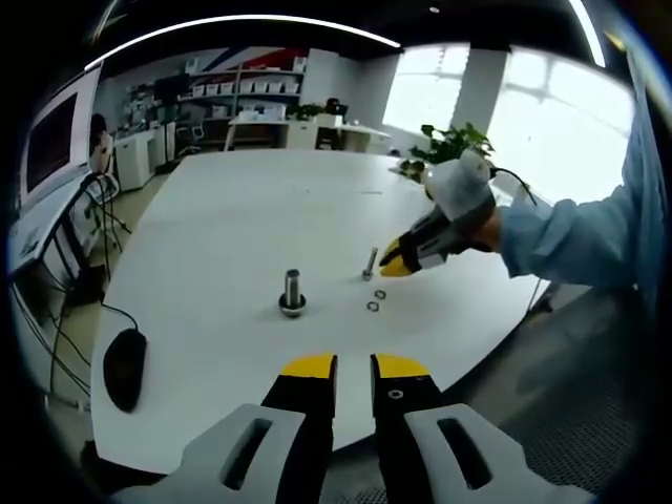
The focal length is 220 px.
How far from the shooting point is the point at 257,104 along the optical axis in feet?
12.47

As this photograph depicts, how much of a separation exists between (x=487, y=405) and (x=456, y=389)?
6.0cm

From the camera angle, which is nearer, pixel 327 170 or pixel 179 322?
pixel 179 322

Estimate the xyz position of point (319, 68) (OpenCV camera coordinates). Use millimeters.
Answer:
(-713, -4322, 3764)

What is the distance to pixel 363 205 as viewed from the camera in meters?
0.62

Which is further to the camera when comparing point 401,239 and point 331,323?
point 401,239

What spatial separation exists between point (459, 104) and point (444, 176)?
3.09m

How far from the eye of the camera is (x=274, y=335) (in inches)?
10.10

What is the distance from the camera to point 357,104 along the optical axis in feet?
14.40

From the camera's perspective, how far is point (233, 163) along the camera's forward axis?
0.76 metres

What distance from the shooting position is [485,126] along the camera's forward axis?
1976 millimetres

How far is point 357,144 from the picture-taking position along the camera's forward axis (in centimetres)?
321.6

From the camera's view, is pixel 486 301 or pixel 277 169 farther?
pixel 277 169

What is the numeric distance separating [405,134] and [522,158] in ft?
7.00

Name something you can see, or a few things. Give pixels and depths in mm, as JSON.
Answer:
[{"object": "large stud", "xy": [292, 291], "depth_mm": 264}, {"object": "small bolt", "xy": [369, 268], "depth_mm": 362}, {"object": "white table", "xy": [231, 231], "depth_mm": 407}]

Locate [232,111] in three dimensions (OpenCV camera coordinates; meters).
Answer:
(-2.592, -3.156, 3.621)

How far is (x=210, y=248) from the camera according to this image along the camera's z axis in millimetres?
354

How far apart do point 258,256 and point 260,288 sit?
0.07 metres
